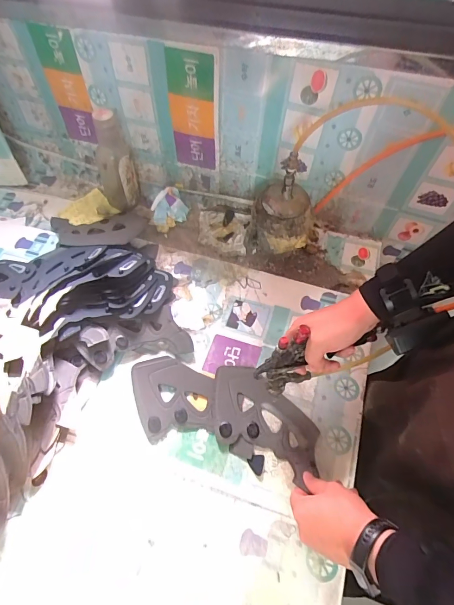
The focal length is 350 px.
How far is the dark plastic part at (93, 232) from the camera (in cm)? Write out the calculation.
Edge pixels: (51, 229), (147, 222)
Physical size: about 20.3 cm
Apparent size = sqrt((147 - 51)^2 + (229 - 222)^2) = 96 px
Distance = focal length * physical size / apparent size = 350 * 20.3 / 96 = 74.0 cm
